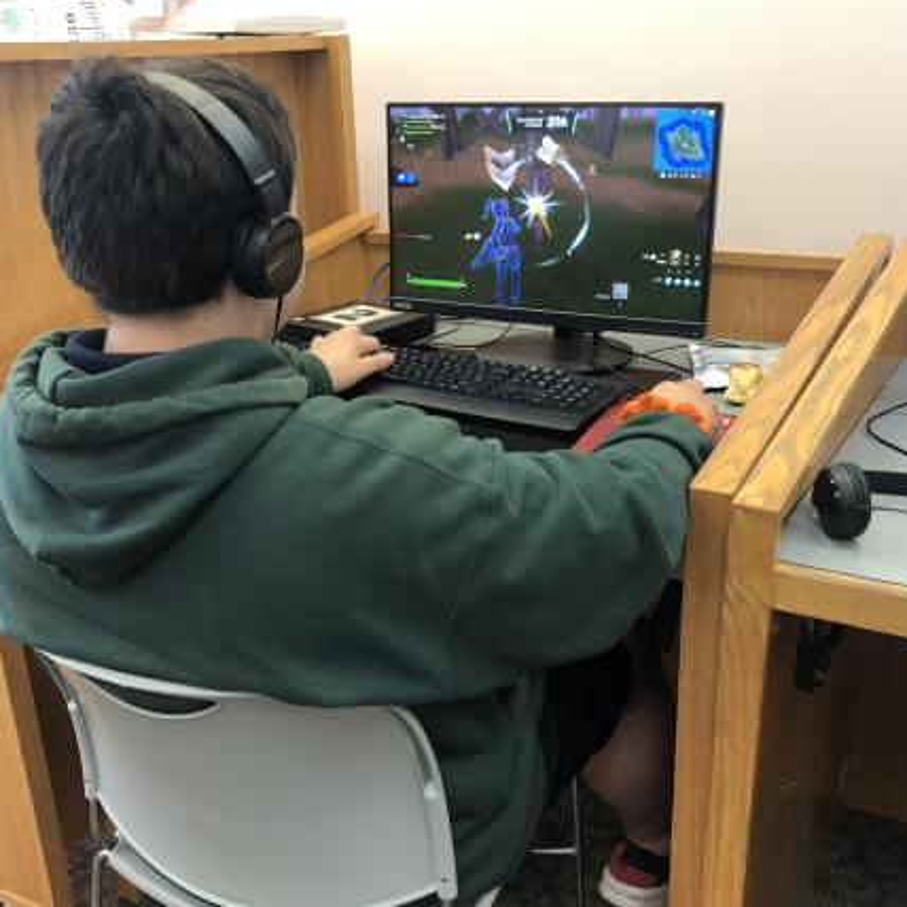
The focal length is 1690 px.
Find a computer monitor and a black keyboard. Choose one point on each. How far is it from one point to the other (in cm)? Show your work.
Computer monitor: pixel (554, 212), depth ≈ 238.0 cm
Black keyboard: pixel (496, 390), depth ≈ 216.8 cm
Difference across the image ≈ 27.7 cm
Depth difference = 238.0 − 216.8 = 21.2 cm
Distance = √(difference across the image² + depth difference²) = √(27.7² + 21.2²) = 34.9 cm
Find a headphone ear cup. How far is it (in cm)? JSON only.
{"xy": [268, 257], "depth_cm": 162.3}
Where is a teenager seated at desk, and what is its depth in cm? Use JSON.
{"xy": [316, 490], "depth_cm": 152.6}
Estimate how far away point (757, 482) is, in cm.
172.9
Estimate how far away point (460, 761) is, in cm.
173.6
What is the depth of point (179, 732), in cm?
165.8
